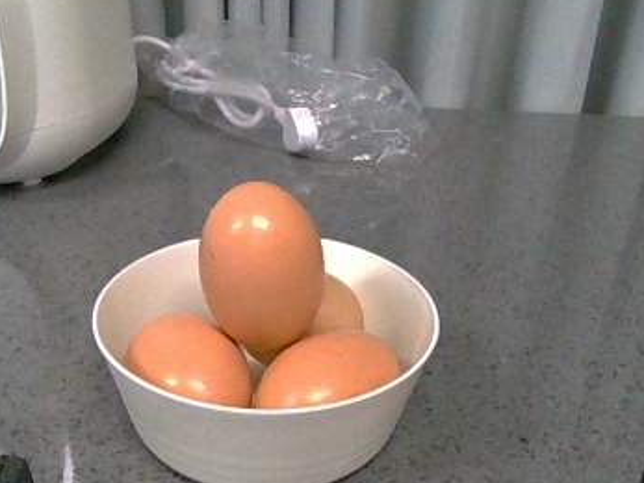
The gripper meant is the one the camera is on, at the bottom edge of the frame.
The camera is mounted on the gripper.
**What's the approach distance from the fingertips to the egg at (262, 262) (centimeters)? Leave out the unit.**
13.6

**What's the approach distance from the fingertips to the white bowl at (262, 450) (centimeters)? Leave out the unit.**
9.4

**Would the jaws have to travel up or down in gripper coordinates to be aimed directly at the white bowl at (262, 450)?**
down

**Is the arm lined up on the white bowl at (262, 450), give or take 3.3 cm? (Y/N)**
N.

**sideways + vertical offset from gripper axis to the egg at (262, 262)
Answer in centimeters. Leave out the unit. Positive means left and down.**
[+0.9, +3.4]

